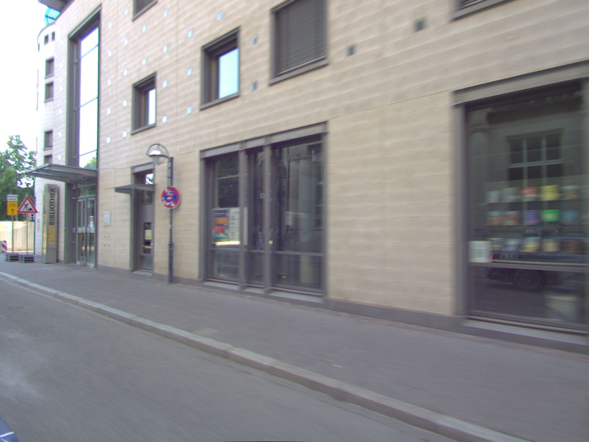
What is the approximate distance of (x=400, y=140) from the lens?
5.94 metres

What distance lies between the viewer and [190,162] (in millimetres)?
9365

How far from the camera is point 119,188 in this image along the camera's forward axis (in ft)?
38.9

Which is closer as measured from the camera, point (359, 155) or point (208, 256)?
point (359, 155)

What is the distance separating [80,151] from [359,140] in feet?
43.5

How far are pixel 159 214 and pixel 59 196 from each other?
27.0 ft

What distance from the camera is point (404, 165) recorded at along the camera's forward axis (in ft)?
19.3

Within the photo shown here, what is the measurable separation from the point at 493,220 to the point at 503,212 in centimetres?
17

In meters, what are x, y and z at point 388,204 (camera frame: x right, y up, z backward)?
(1.49, 0.25, -6.04)

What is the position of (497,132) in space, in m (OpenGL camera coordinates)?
(3.55, 1.52, -6.75)

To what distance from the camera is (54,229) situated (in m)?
15.1

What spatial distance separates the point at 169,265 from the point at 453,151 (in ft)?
24.8

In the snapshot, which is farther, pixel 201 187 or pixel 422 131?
pixel 201 187

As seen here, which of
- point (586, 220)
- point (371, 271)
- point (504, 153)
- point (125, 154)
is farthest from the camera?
point (125, 154)

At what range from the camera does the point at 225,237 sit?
29.2 feet

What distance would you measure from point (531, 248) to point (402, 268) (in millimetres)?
1697

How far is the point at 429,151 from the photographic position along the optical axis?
5634mm

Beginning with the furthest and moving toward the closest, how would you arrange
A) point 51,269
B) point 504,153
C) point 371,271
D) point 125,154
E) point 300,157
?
point 51,269
point 125,154
point 300,157
point 504,153
point 371,271

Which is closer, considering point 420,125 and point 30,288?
point 420,125

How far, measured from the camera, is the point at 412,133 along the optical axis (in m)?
5.80

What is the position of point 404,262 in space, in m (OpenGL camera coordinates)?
(1.70, -0.62, -5.87)

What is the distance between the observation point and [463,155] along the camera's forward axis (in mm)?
5422

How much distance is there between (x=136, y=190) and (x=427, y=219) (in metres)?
9.14
